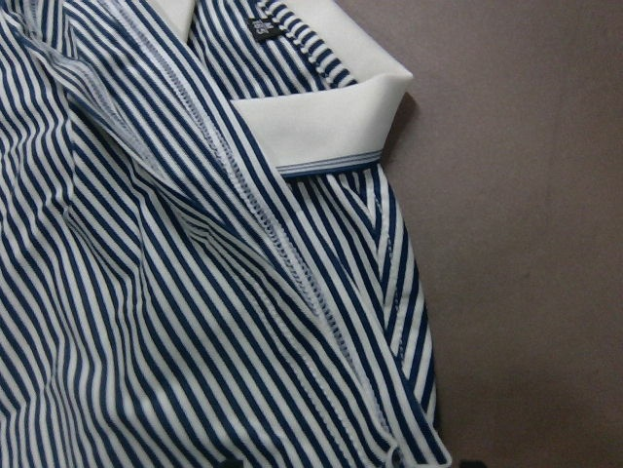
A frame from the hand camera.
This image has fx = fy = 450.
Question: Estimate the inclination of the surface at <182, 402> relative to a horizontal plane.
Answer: ~11 deg

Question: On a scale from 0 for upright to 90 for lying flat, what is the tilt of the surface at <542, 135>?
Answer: ~90 deg

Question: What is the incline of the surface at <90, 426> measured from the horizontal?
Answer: ~16 deg

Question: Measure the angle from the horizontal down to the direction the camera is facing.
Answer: ~71 deg

